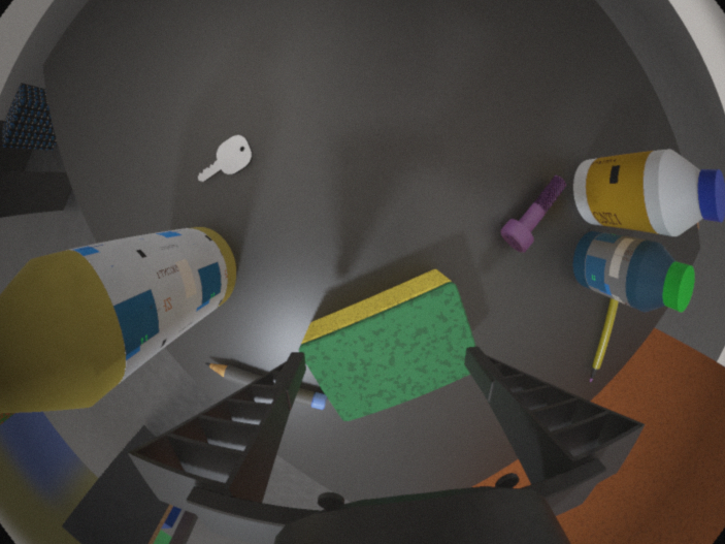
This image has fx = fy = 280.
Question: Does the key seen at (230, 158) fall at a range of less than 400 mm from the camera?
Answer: Yes

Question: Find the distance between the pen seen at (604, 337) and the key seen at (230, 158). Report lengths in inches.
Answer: About 14.2 in

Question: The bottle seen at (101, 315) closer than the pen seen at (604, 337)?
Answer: Yes

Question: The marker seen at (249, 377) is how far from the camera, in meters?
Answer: About 0.193 m

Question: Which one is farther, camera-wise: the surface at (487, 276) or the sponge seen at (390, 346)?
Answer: The surface at (487, 276)

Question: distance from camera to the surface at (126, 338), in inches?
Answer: About 3.0 in

